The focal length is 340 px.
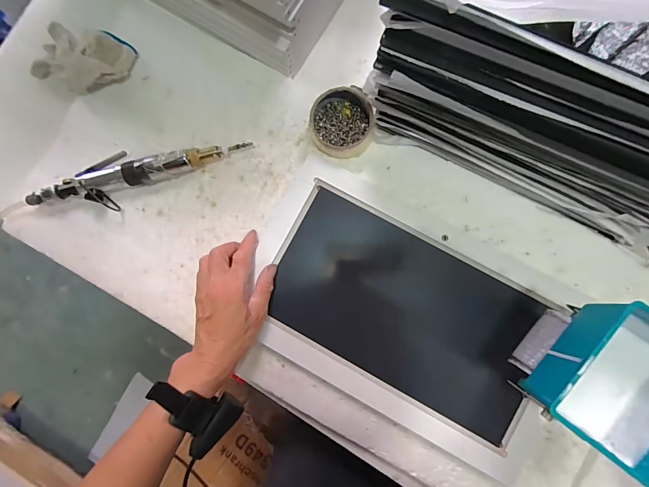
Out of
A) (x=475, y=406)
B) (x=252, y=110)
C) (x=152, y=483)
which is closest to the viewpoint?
(x=152, y=483)

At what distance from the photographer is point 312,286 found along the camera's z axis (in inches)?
18.15

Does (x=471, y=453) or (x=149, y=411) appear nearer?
(x=149, y=411)

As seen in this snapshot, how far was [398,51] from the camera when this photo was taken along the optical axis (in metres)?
0.307

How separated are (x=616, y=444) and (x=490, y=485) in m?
0.196

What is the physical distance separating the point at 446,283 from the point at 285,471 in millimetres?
396

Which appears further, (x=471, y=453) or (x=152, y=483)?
(x=471, y=453)

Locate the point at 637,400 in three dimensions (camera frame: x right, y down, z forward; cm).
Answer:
(27.2, 13.6, 29.6)

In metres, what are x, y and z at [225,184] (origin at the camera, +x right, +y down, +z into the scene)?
(-0.141, -0.084, 0.485)

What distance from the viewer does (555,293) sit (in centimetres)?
43.7

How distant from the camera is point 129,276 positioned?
1.546 ft

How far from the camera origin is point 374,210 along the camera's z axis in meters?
0.458

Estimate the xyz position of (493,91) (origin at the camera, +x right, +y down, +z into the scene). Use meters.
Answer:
(0.148, -0.134, 0.300)

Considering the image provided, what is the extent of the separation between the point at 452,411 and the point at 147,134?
55.6cm

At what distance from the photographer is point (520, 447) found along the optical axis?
427 mm

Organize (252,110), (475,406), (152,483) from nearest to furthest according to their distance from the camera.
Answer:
(152,483)
(475,406)
(252,110)

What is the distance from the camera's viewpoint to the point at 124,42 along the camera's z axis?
1.624 ft

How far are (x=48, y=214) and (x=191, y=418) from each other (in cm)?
37.5

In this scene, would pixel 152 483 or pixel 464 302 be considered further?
pixel 464 302

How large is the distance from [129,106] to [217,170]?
6.46 inches

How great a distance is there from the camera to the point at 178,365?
15.78 inches

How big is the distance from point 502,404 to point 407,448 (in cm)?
13.2

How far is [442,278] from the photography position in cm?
44.7
